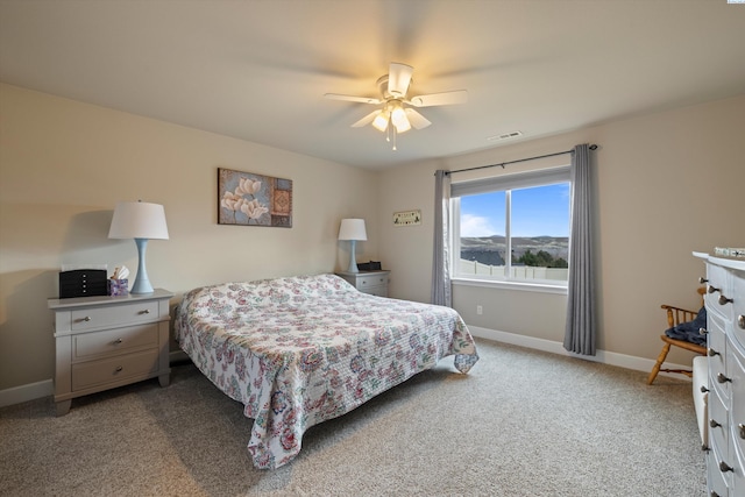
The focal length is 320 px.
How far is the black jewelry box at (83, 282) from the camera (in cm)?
244.9
